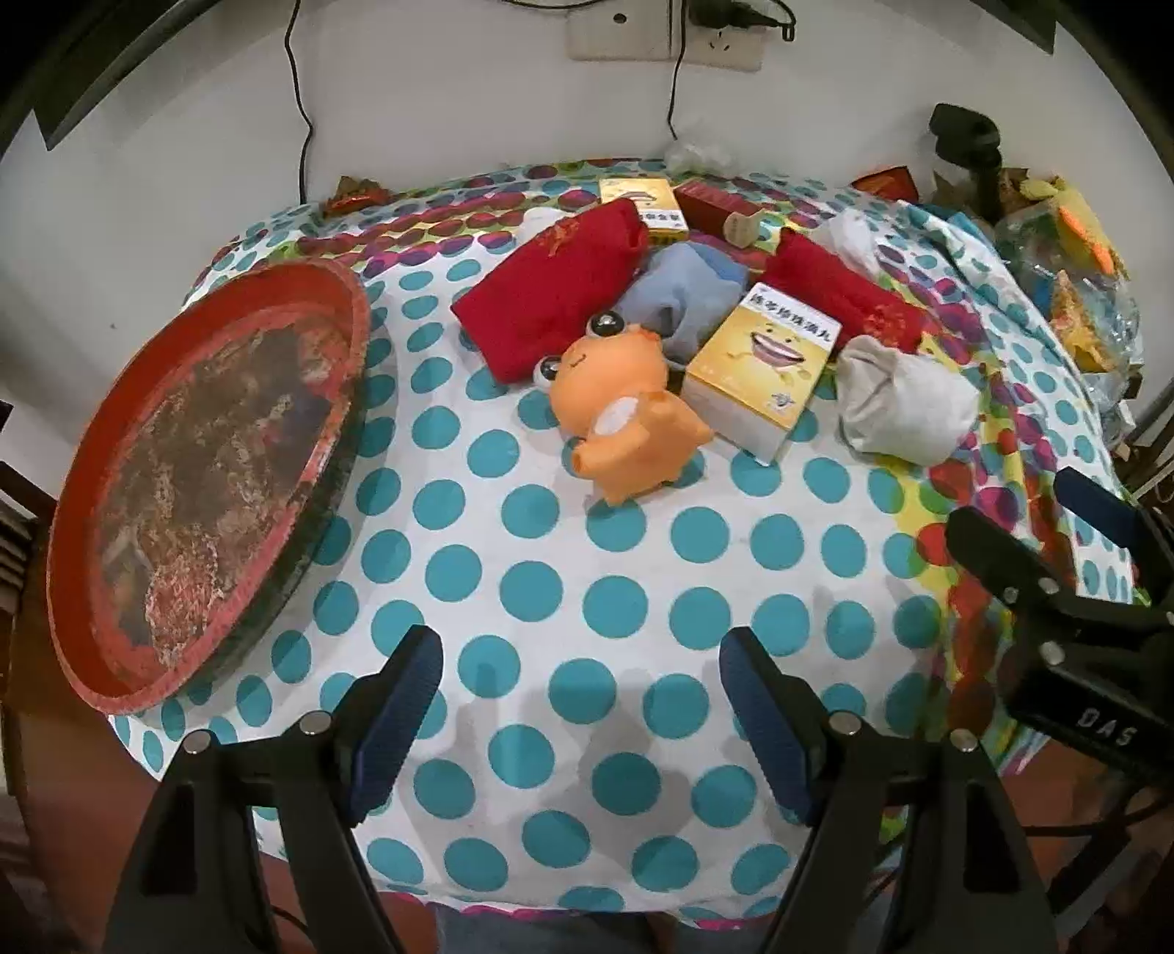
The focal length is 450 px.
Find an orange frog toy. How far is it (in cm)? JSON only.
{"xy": [609, 382], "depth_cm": 16.4}
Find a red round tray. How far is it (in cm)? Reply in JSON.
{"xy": [205, 481], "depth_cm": 20.6}
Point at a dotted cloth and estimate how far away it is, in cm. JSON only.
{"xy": [580, 763], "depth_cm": 14.3}
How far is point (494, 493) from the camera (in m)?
0.192
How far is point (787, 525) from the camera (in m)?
0.178
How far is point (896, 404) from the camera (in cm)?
15.3
